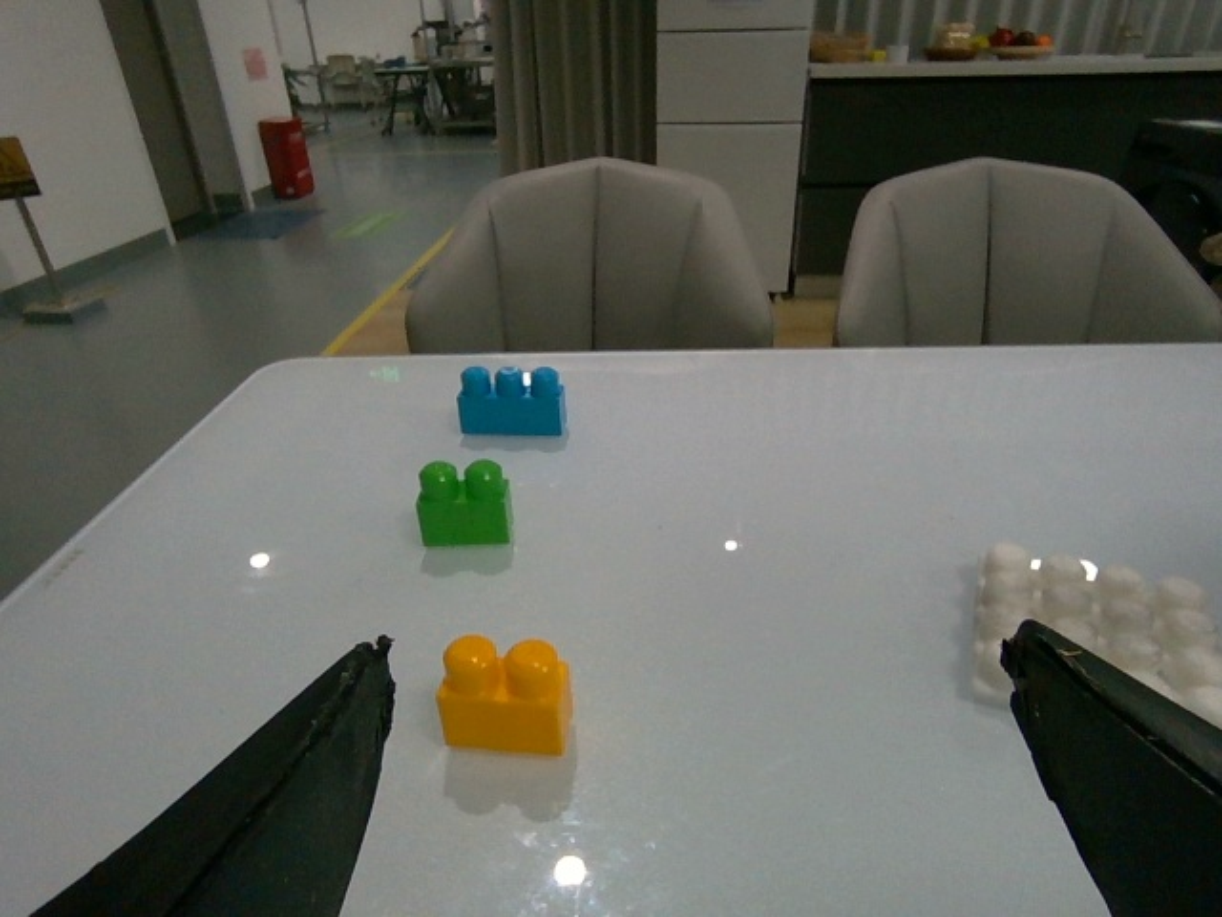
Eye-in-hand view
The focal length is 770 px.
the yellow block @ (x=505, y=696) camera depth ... 0.377 m
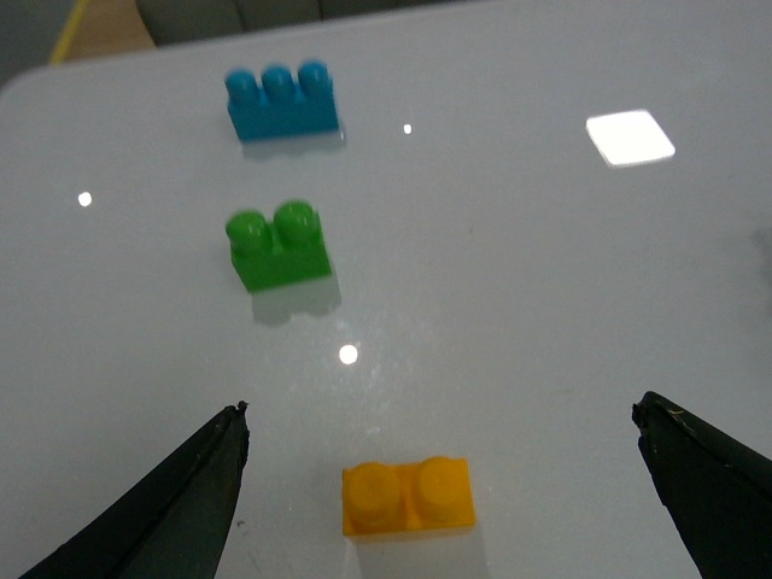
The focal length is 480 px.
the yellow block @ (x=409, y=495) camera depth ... 0.221 m
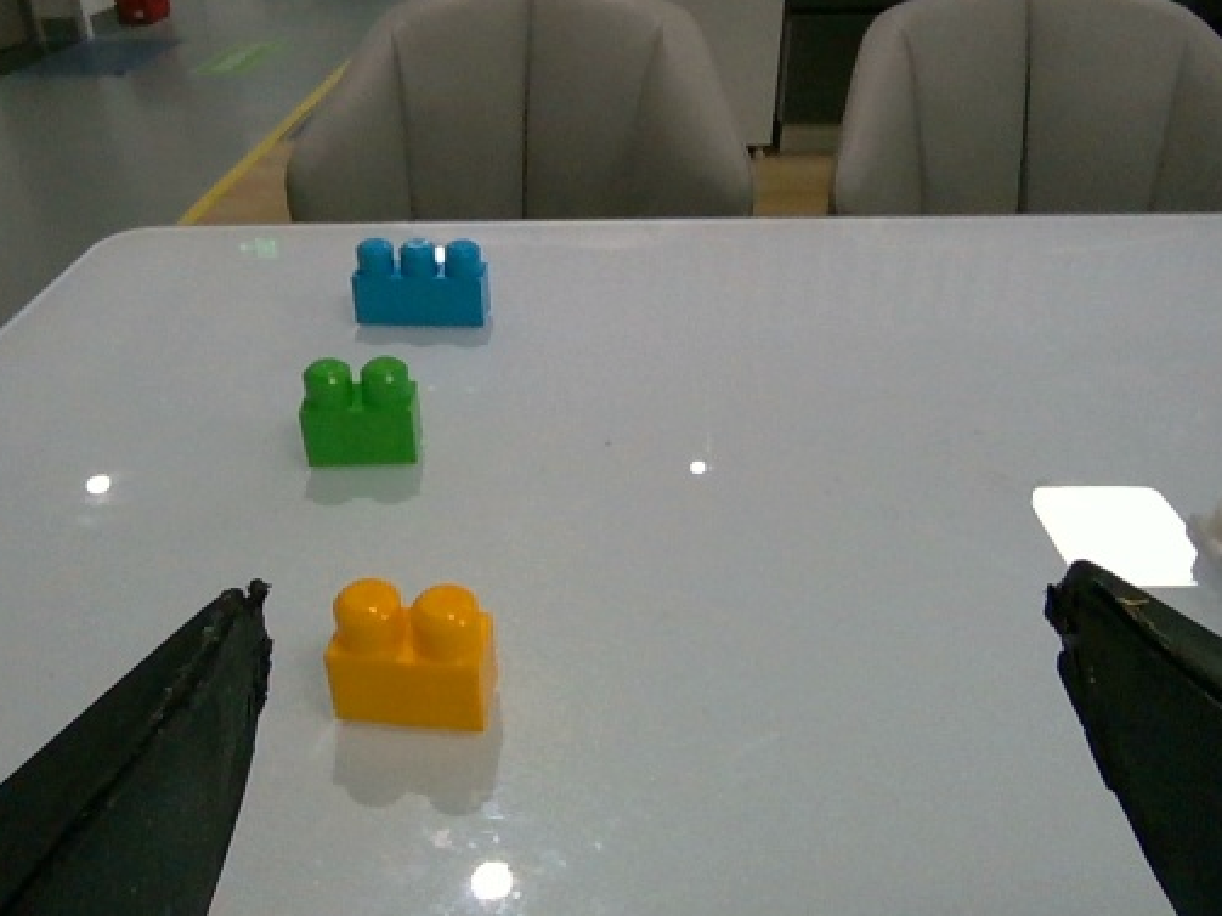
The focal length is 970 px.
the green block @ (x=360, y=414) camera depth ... 0.537 m
